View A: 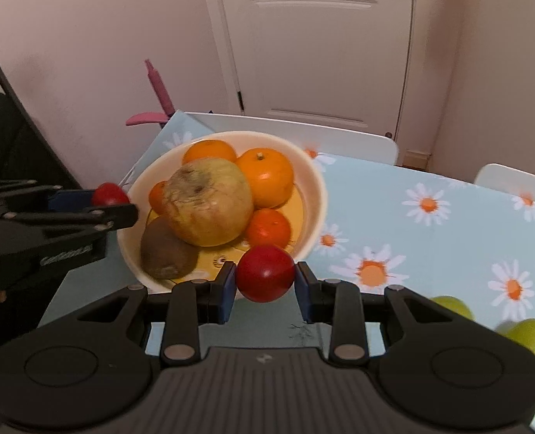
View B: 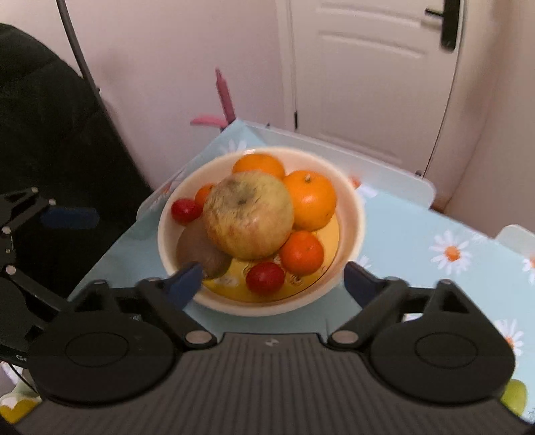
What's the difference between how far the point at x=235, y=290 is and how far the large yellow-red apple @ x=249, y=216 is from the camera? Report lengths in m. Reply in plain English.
Looks like 0.039 meters.
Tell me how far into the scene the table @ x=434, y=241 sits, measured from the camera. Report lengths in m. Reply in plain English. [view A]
Roughly 0.246 meters from the viewpoint.
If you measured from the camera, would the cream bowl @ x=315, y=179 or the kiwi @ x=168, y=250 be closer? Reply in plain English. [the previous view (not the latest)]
The kiwi is closer to the camera.
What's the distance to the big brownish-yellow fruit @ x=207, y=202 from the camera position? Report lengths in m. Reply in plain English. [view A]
0.200 meters, roughly.
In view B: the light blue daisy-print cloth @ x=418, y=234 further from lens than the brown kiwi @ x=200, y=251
Yep.
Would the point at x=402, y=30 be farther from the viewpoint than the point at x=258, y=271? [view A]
Yep.
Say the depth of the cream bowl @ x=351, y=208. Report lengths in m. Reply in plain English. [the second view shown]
0.236 meters.
